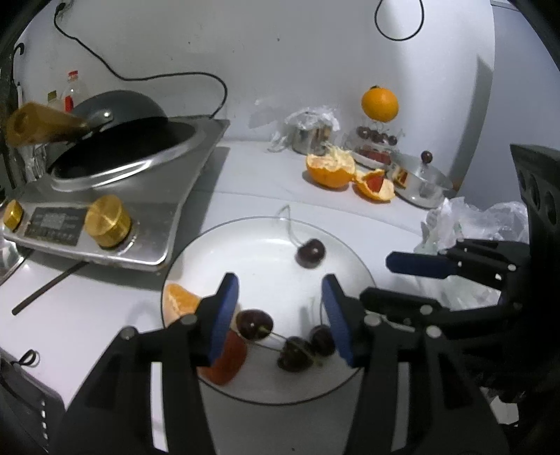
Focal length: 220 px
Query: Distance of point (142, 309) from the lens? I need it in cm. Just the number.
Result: 16.2
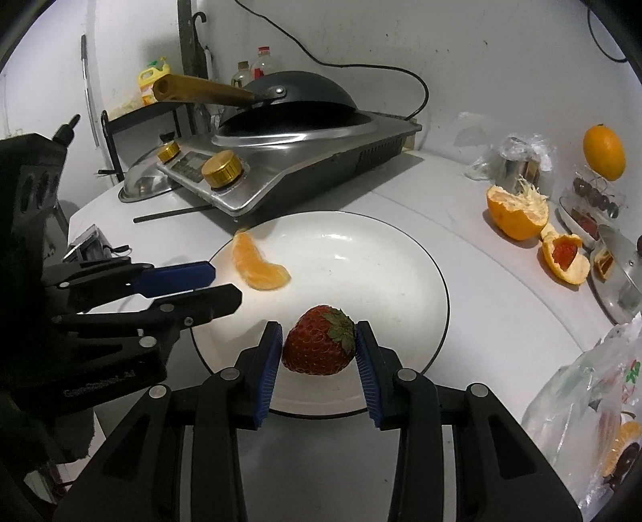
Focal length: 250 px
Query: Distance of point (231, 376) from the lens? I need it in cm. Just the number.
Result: 7.4
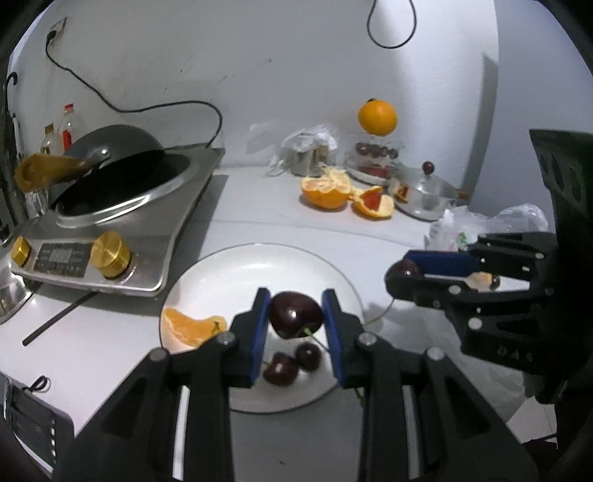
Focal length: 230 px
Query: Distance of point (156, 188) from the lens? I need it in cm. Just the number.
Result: 24.9
